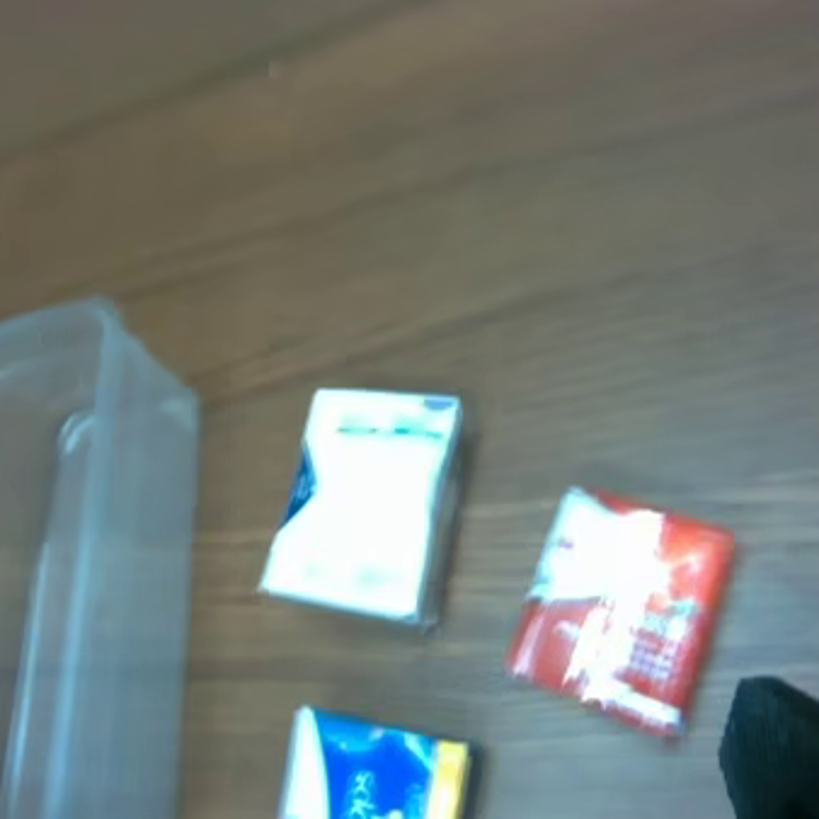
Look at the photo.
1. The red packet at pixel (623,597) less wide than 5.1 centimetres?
No
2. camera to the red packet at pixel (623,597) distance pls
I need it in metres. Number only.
0.331
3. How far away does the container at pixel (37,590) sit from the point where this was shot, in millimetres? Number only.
503
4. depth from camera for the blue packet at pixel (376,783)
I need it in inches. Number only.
13.5
